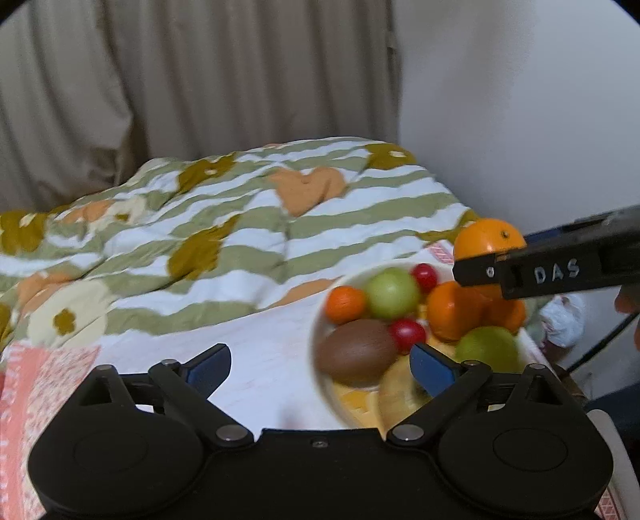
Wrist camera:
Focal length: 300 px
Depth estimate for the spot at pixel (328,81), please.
Around 111.0 cm
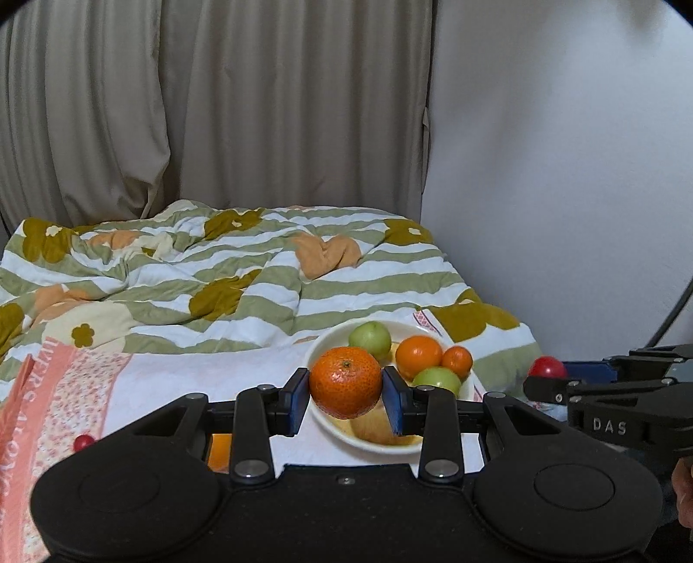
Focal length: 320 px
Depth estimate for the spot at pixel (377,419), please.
Around 28.8 cm
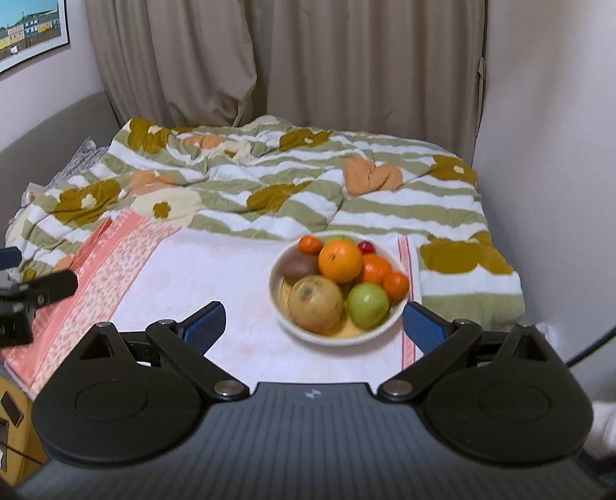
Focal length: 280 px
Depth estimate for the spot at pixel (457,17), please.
Around 90.1 cm
